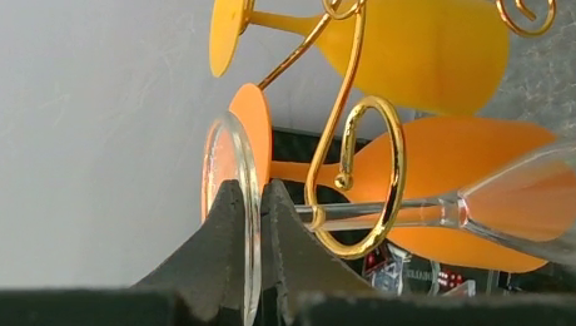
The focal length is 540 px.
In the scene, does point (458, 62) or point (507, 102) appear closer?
point (458, 62)

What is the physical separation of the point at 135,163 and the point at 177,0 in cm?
21.9

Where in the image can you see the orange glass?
(447, 159)

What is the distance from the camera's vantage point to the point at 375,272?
26.35 inches

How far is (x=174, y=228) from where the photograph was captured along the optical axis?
71.7cm

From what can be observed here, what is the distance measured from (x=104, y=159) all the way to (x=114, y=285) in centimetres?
16.3

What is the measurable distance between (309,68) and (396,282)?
314 millimetres

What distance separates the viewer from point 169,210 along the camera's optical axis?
0.713m

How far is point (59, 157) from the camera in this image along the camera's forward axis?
2.164ft

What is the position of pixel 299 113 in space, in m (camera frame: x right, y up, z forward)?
(0.016, 0.070, 0.762)

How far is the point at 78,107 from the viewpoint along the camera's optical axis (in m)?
0.661

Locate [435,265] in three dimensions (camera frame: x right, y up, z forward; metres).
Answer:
(0.150, -0.104, 0.568)

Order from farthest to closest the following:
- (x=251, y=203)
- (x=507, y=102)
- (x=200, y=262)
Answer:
(x=507, y=102)
(x=251, y=203)
(x=200, y=262)

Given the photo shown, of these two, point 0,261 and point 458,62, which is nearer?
point 458,62

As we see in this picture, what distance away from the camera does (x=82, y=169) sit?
0.670 m

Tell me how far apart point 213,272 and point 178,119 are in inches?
25.16

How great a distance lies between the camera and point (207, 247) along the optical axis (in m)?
0.096

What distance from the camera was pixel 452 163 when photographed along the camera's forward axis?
0.868ft
